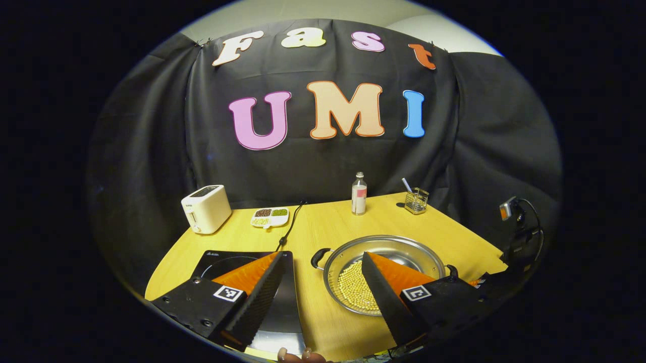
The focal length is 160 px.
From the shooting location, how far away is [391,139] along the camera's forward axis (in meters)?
0.69

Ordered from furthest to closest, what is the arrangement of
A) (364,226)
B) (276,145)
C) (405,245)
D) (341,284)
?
(276,145)
(364,226)
(405,245)
(341,284)

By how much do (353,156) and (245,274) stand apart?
0.69m

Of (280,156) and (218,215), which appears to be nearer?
(218,215)

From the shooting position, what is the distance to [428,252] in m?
0.29

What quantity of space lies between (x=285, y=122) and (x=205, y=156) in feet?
1.53

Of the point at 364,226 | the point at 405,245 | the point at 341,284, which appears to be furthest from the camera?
the point at 364,226

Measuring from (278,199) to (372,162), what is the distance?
501mm

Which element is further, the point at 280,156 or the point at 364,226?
the point at 280,156

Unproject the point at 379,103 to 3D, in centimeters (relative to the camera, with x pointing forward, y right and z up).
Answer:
(62.0, 25.7, 42.6)

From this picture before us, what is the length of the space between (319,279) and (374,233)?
26.0cm

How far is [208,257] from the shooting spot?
30.0 centimetres

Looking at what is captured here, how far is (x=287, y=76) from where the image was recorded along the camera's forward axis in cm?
54.2

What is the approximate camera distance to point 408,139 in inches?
27.49

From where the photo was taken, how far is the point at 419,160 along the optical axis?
723mm

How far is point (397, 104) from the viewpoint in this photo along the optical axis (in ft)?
2.04

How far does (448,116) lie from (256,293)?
3.431ft

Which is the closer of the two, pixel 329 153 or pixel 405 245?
pixel 405 245

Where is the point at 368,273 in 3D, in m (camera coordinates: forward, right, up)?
(0.124, 0.042, -0.093)

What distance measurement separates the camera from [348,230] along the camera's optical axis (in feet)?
1.72

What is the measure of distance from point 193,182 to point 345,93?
90.4 centimetres

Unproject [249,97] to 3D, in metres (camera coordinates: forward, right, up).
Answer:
(0.567, -0.334, 0.449)

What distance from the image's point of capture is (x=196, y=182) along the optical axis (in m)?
0.67
